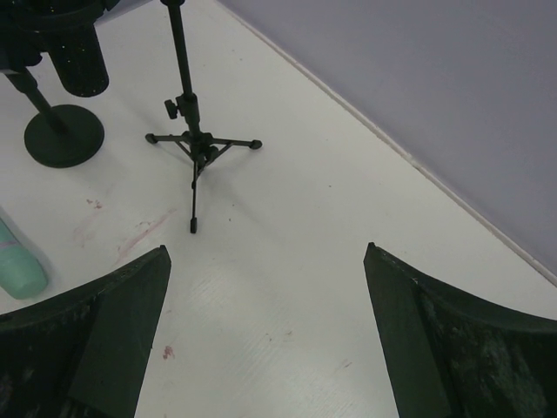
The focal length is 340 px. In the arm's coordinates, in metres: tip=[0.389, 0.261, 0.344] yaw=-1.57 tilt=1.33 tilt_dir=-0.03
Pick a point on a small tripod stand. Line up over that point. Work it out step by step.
Small tripod stand: at (204, 152)
Going straight down, the gripper lands at: (244, 337)
Gap right in the picture ≈ -0.064 m
Gap up in the picture ≈ 0.224 m
Picture right, in the arm's axes = (cos(yaw), sin(yaw)) = (cos(-1.57), sin(-1.57)) = (0.001, -1.000)
Picture up, in the arm's axes = (-sin(yaw), cos(yaw)) = (1.000, 0.001)
Move = gap right * picture right + gap up * picture up = -0.064 * (0.001, -1.000) + 0.224 * (1.000, 0.001) = (0.224, 0.064) m
Goal = tip + move = (0.389, 0.261) + (0.224, 0.064) = (0.613, 0.325) m
Distance to move = sqrt(0.224^2 + 0.064^2) = 0.233 m
Lined up already (within 0.02 m)? 0.233 >= 0.02, so no
